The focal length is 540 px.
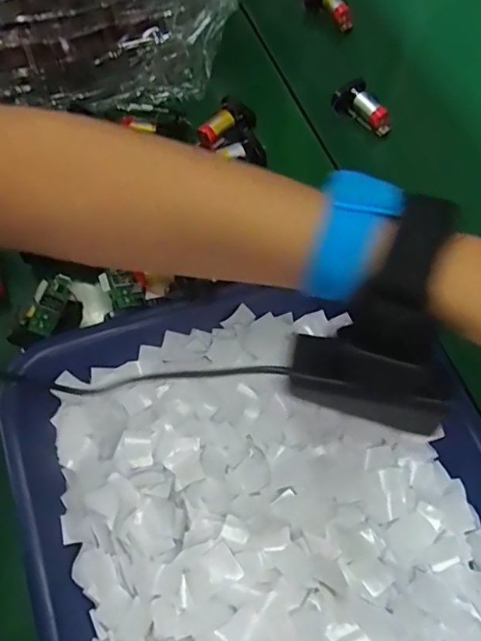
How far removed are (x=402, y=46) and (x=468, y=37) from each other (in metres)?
0.109

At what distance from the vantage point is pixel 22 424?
300 millimetres

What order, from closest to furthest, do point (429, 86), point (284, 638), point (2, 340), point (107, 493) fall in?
point (284, 638), point (107, 493), point (2, 340), point (429, 86)

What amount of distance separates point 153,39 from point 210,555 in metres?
0.359

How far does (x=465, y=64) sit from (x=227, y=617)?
98.2 cm

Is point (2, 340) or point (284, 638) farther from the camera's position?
point (2, 340)

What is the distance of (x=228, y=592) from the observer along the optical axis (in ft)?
0.874

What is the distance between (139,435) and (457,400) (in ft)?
0.579

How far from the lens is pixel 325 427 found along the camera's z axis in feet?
1.026

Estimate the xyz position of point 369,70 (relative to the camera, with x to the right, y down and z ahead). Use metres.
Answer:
(0.224, -0.433, 0.942)

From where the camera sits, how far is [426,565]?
0.924 feet

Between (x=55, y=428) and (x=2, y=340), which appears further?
(x=2, y=340)

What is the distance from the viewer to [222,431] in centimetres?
31.4

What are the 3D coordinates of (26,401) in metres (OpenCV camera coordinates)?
(-0.121, 0.046, 0.305)

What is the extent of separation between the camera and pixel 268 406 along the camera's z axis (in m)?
0.316

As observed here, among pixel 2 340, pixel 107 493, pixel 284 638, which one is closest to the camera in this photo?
pixel 284 638

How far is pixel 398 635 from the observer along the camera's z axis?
25.8 centimetres

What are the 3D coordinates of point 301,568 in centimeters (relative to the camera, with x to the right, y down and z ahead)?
(3.1, 12.8, 27.0)

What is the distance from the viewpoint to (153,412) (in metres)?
0.314

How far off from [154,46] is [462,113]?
77.4 centimetres

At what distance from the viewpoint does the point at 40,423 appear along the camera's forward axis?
1.006 ft

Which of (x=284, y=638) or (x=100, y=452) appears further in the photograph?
(x=100, y=452)

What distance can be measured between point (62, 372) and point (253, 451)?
0.397ft
